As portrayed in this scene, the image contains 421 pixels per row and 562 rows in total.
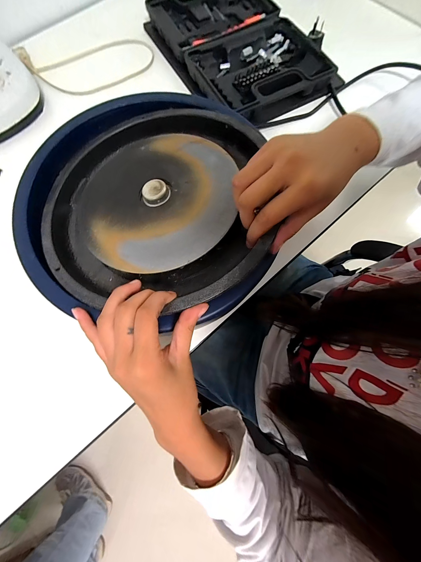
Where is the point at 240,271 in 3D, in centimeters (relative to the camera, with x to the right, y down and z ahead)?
(2.5, -0.9, 19.2)

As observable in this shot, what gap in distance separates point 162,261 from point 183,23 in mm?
525

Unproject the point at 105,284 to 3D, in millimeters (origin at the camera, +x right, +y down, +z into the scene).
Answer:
(-115, 3, 227)

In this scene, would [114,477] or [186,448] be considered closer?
[186,448]

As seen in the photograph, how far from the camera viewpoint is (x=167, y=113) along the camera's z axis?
10.66 inches

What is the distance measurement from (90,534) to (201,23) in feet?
4.454

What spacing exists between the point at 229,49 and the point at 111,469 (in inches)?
54.10

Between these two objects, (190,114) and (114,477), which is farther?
(114,477)

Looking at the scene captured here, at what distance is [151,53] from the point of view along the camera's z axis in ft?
1.347

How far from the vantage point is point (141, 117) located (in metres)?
0.272

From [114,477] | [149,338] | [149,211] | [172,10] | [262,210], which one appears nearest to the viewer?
[149,338]

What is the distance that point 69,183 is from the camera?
0.889 feet

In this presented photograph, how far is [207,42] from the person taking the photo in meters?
0.373

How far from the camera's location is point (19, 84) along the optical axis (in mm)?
336

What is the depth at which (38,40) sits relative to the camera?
446 millimetres

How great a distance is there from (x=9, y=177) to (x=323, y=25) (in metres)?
0.619

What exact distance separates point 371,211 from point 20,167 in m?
0.729

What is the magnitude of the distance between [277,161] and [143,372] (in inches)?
7.57

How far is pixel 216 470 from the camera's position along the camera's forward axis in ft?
0.661

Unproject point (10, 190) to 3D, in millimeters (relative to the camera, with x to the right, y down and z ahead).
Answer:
(-334, -151, 337)

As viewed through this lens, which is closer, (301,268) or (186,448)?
(186,448)

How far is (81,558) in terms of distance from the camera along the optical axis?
601 millimetres

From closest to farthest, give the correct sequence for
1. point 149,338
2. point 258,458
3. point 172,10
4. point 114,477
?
1. point 149,338
2. point 258,458
3. point 172,10
4. point 114,477
